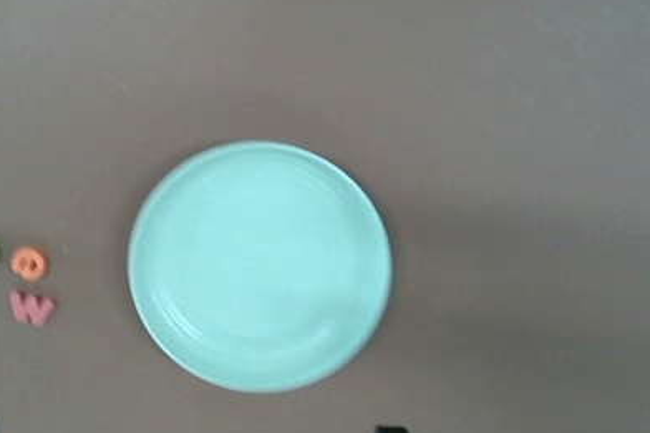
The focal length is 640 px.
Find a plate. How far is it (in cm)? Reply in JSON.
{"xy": [259, 249], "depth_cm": 50.8}
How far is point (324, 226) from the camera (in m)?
0.499
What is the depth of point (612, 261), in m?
0.502
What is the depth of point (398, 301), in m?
0.517
